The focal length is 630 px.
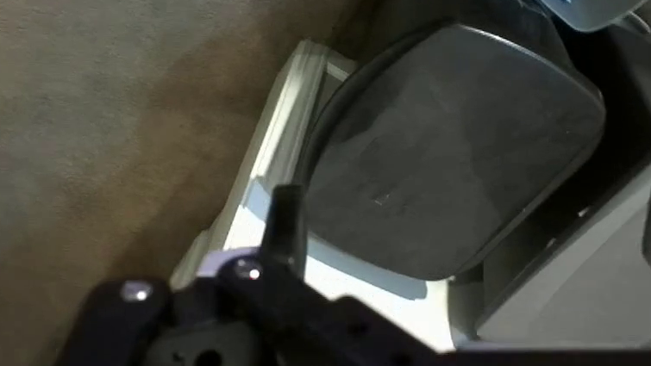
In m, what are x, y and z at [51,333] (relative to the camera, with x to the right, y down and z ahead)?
(-0.856, 0.470, 2.069)

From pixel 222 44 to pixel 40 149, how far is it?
57.9 centimetres

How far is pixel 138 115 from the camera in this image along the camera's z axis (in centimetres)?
148.4

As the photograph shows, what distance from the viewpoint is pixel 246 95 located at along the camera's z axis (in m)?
1.409

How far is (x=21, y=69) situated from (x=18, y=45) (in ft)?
0.199

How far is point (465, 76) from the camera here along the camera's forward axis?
0.682 meters

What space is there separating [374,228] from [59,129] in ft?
3.259

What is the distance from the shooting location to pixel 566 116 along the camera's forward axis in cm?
69.7

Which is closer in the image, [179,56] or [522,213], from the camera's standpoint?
[522,213]

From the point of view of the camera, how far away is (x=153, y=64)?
54.72 inches

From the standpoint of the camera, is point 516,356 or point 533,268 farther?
point 533,268

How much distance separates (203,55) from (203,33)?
0.173 ft

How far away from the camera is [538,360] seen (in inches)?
3.73

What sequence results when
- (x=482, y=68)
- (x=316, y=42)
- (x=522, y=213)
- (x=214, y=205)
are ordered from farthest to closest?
(x=214, y=205) > (x=316, y=42) > (x=522, y=213) > (x=482, y=68)

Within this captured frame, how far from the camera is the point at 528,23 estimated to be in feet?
2.469

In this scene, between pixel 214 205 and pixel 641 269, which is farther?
pixel 214 205

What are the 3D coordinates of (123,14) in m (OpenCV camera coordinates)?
(-0.417, -0.352, 1.322)

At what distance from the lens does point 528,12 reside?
796 millimetres

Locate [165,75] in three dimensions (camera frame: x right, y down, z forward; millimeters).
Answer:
(-350, -239, 1405)

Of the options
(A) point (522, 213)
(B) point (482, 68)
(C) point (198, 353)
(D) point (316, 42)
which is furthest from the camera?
(D) point (316, 42)

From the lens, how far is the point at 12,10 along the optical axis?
4.433 feet

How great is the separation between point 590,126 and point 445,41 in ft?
0.651

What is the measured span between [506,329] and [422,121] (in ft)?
1.202
